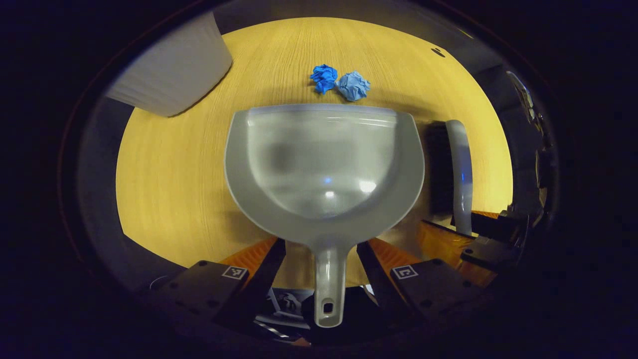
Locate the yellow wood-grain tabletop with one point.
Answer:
(170, 169)

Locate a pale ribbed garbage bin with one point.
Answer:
(174, 75)

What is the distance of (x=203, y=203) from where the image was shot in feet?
0.559

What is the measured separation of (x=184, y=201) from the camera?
0.169 m
